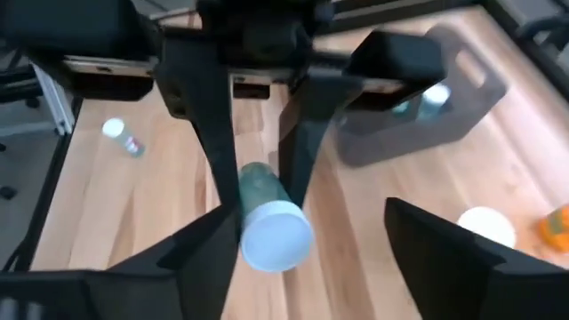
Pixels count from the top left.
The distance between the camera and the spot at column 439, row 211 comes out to 0.329 m.
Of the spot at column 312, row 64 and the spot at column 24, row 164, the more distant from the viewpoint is the spot at column 24, row 164.
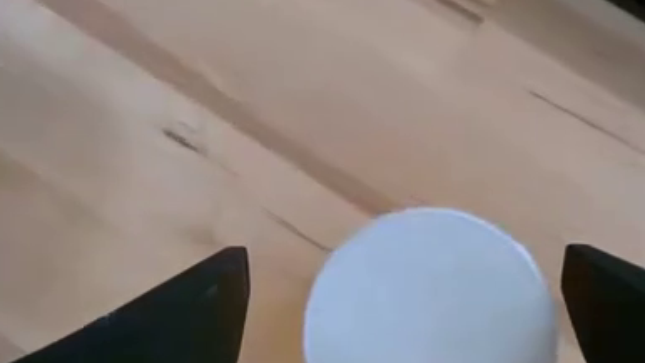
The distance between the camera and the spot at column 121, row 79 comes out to 0.163 m.
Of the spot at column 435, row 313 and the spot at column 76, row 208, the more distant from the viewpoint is the spot at column 76, row 208.
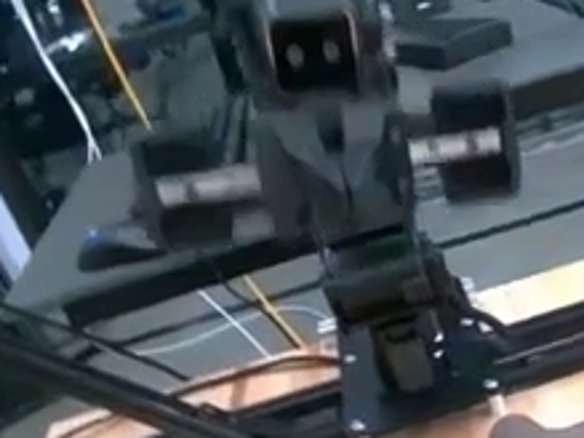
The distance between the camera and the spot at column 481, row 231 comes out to 2.934 m.
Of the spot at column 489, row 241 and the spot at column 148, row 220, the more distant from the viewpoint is the spot at column 489, row 241.
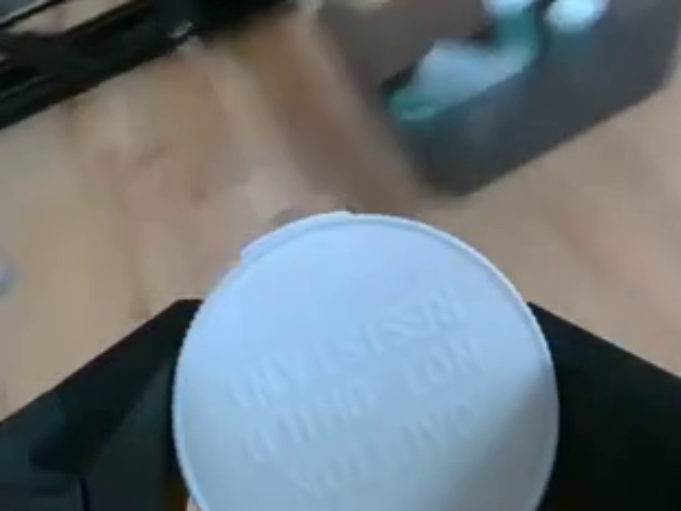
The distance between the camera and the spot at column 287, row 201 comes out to 0.463 m.
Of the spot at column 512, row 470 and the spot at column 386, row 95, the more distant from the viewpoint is the spot at column 386, row 95.
